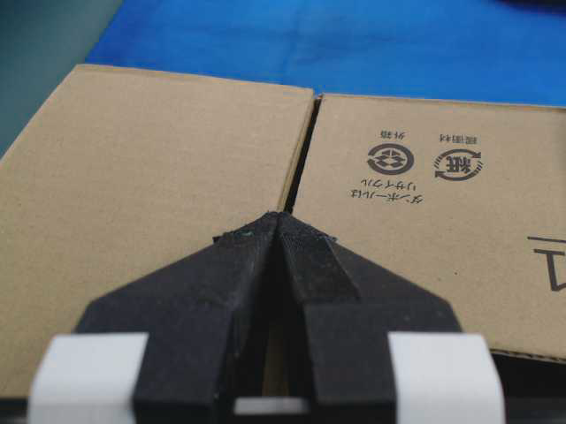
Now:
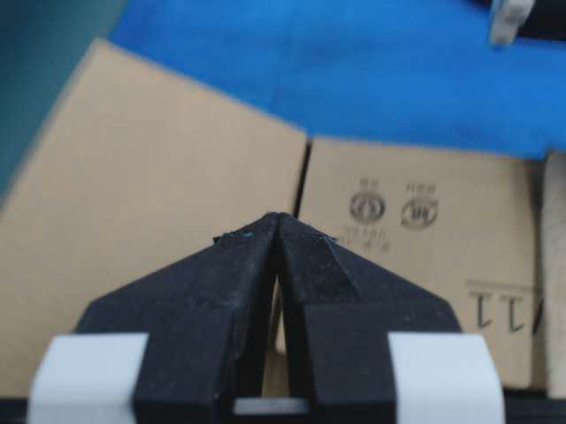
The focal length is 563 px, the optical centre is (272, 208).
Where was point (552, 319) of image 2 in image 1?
out of view
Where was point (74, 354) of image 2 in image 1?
on the gripper
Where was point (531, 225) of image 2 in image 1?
out of view
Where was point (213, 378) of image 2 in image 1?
on the gripper
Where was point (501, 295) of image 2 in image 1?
out of view
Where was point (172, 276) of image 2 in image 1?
on the gripper
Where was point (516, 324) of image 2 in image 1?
out of view
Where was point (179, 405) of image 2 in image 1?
on the gripper
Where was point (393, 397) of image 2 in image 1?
on the gripper
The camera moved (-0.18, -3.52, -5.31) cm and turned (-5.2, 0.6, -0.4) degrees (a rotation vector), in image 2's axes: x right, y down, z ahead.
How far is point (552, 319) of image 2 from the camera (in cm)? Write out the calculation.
Match in image 1: out of view, so can't triangulate
Depth by eye ~ 21.6 cm
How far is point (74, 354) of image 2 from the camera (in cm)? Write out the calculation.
Match in image 1: it moves with the camera, so can't triangulate
Depth by eye ~ 6.8 cm
